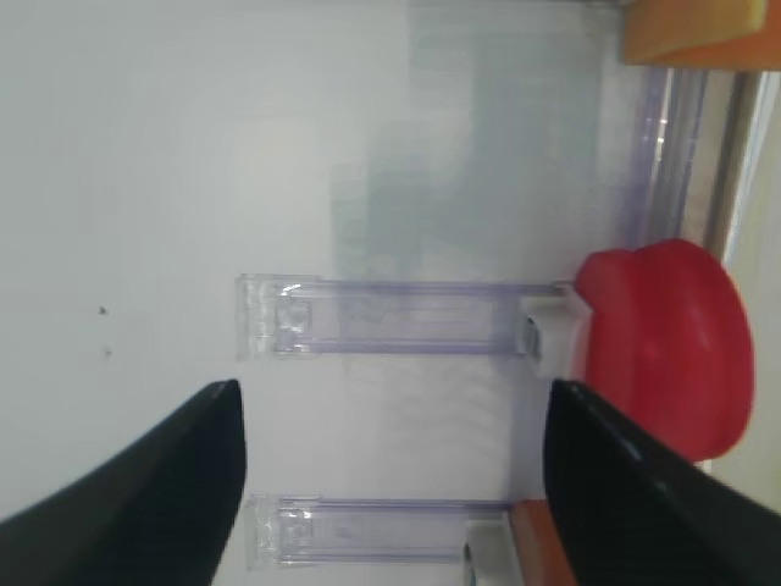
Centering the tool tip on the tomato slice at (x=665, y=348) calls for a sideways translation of 9 cm right.
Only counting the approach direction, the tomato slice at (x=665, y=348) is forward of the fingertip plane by 7 cm.
